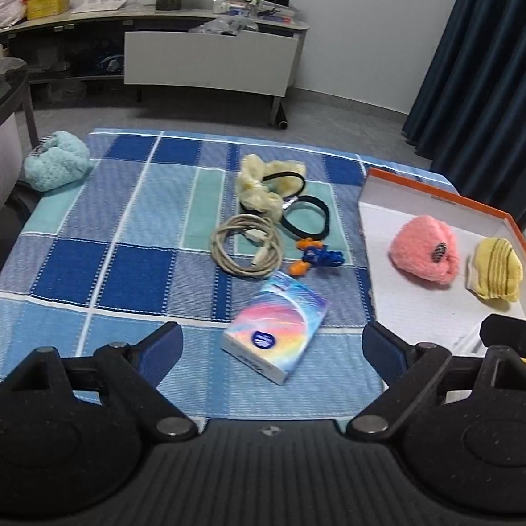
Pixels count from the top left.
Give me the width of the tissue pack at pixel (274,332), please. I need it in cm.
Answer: About 5.1cm.
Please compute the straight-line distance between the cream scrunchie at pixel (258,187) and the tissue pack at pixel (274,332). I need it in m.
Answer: Just about 0.148m.
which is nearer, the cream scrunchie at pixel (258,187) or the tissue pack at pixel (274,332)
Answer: That would be the tissue pack.
